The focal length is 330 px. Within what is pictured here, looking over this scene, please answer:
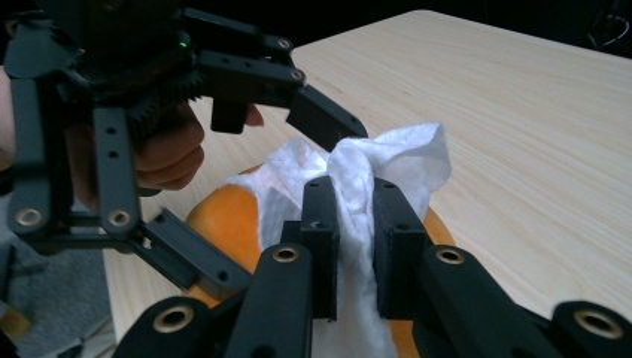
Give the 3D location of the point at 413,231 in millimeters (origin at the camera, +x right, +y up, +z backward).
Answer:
(21, -11, -70)

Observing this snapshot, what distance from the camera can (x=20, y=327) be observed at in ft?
3.069

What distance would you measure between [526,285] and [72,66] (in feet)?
0.853

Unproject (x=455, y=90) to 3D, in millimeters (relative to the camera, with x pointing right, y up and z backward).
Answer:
(165, 105, -381)

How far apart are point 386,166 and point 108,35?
0.118 m

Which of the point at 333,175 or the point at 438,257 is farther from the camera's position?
the point at 333,175

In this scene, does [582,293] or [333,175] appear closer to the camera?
[333,175]

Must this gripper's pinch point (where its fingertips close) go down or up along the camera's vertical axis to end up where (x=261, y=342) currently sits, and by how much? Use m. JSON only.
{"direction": "down", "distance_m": 0.016}

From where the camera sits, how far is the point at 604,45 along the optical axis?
138.8 centimetres

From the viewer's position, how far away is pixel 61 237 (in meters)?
0.104

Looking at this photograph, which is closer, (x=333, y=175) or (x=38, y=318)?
(x=333, y=175)

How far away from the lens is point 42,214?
103 mm

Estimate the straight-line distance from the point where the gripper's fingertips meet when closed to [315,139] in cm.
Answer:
6.5

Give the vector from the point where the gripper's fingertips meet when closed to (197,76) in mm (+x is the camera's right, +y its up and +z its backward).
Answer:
(-62, 52, -33)

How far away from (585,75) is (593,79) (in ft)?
0.042

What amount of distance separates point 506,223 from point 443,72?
252 millimetres

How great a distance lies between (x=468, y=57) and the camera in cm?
44.2

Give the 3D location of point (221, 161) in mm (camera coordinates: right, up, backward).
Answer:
(-94, 17, -324)

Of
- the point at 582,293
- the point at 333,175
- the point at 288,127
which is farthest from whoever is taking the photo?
the point at 288,127

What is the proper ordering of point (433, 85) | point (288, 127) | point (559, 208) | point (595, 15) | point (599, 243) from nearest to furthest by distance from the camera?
point (599, 243) → point (559, 208) → point (288, 127) → point (433, 85) → point (595, 15)

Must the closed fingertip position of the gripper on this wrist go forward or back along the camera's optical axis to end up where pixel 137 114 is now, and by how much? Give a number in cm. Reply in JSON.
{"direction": "forward", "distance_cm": 2.0}

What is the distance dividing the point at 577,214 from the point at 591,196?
25 mm

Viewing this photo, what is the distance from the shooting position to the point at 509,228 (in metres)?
0.230

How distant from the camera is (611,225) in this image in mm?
224

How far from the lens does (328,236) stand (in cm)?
7.0

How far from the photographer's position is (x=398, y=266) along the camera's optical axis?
0.234 ft

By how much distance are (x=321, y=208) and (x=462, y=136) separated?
0.910 ft
